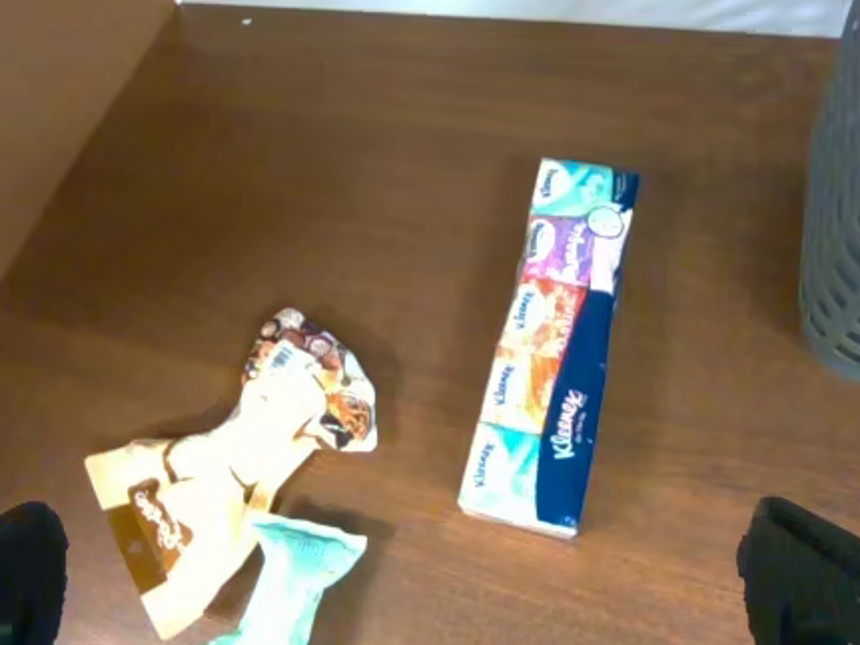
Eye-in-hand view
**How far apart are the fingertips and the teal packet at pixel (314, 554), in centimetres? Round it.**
approximately 36 centimetres

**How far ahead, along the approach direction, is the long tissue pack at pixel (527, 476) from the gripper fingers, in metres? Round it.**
approximately 0.24 metres

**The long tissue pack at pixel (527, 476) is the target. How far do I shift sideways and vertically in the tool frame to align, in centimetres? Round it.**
right 6 centimetres / down 19 centimetres

